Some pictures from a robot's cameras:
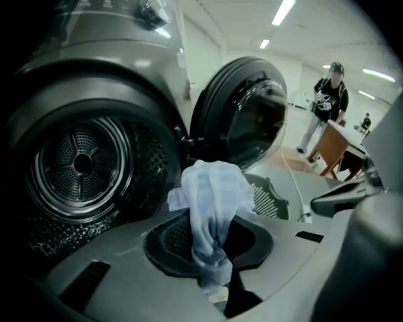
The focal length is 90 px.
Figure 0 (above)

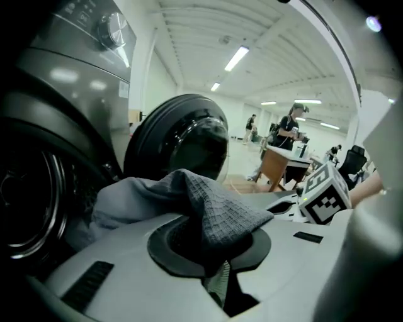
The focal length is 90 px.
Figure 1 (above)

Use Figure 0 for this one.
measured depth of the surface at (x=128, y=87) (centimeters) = 8.5
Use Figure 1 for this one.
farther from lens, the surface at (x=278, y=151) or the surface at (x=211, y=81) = surface at (x=211, y=81)
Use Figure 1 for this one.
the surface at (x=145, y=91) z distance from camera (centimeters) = 135.4
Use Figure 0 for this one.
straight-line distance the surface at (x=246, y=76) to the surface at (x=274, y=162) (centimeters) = 98.7
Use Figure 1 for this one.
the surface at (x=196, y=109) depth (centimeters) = 22.4
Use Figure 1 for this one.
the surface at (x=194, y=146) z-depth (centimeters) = 25.4
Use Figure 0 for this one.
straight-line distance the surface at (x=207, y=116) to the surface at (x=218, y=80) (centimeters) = 8.2
